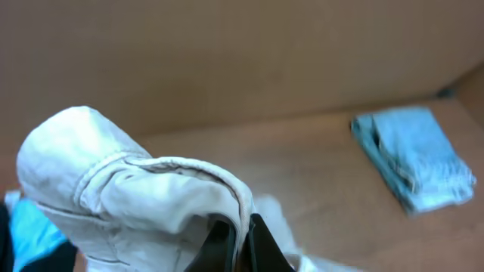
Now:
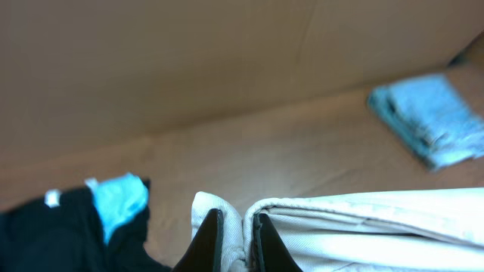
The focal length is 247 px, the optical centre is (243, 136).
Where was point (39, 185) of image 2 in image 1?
out of view
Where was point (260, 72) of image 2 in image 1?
[234, 85]
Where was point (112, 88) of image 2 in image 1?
[41, 87]
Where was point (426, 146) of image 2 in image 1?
[407, 186]
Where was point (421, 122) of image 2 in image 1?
[404, 158]
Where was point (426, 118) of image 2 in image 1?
[409, 154]
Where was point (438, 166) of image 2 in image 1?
[417, 211]
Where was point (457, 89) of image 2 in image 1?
[442, 124]
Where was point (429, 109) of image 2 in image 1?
[413, 145]
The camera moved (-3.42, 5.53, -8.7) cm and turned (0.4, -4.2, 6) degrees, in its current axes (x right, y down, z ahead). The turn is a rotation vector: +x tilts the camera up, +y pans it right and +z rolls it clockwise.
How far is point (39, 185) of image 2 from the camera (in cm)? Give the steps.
Same point in image 1: out of view, so can't triangulate
Depth ≈ 60.9 cm
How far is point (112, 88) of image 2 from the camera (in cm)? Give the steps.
Same point in image 1: (41, 87)
Lens distortion: small
Without the rotation = (41, 87) rotated by (-0.4, 4.2, -6) degrees = (66, 111)
Disparity in x = 66 - 112 = -46 px
Pixels from centre = 66 - 243 = -177 px
Depth = (focal length × move right - pixels from centre × move ahead) / disparity = (247 × (-3.42) - (-177) × (-8.7)) / (-46) = (-844.74 - 1539.9) / (-46) = -2384.64 / (-46) = 51.8 cm
